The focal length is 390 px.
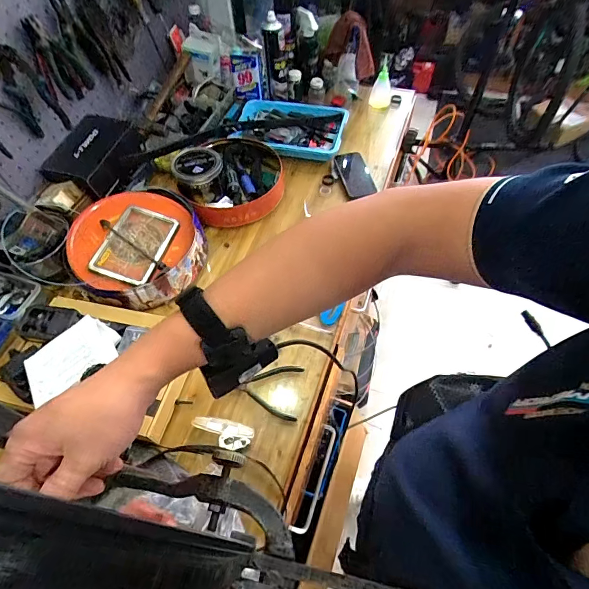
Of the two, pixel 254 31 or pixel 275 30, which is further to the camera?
pixel 254 31

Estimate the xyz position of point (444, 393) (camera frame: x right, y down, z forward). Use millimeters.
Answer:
(181, 120, 464)

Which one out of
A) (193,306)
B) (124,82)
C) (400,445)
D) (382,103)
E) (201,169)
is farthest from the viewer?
(382,103)

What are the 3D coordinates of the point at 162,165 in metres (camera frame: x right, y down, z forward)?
(-0.365, -0.357, 1.066)

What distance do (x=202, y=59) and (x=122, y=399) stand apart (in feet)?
3.917

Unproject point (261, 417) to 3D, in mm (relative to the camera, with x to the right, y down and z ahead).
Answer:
(-59, 221, 694)

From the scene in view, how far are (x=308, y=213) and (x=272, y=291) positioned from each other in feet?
2.407

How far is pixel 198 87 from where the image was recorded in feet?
3.909

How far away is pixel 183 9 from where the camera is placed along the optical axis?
1.123 m

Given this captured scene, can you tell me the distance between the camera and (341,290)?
1.036 ft

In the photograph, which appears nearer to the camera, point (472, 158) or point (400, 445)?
point (400, 445)

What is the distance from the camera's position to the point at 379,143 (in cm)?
143.3

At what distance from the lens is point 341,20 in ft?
3.620

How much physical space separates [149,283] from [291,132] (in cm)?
64.8

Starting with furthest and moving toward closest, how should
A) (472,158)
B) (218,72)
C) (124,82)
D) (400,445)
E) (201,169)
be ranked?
(472,158), (218,72), (124,82), (201,169), (400,445)

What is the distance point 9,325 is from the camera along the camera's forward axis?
2.578 ft

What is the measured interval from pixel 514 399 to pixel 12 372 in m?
0.798

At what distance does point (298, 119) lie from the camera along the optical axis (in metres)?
1.168

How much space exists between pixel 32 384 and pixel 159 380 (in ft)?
1.658

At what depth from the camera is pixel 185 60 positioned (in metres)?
1.162

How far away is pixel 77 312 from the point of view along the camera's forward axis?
758mm

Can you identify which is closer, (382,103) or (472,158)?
(382,103)

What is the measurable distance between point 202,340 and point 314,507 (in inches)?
26.66
